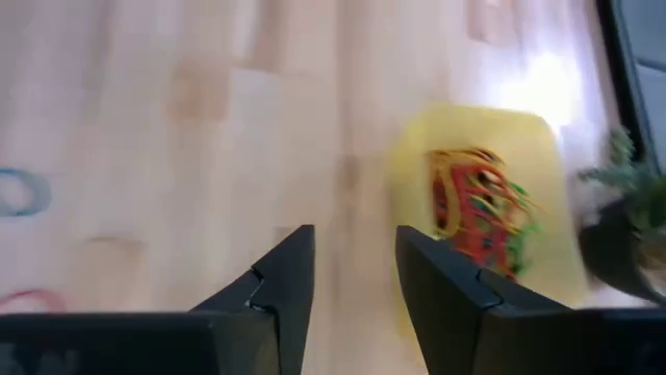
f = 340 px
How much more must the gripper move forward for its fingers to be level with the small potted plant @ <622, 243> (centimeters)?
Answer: 15.7
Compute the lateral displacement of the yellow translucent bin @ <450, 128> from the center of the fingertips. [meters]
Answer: 0.086 to the right
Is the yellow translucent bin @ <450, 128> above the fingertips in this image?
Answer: yes
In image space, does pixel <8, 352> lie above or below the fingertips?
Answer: below
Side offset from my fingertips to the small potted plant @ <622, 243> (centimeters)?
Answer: 23.9 to the right
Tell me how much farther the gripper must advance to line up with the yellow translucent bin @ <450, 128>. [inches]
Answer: 7.1
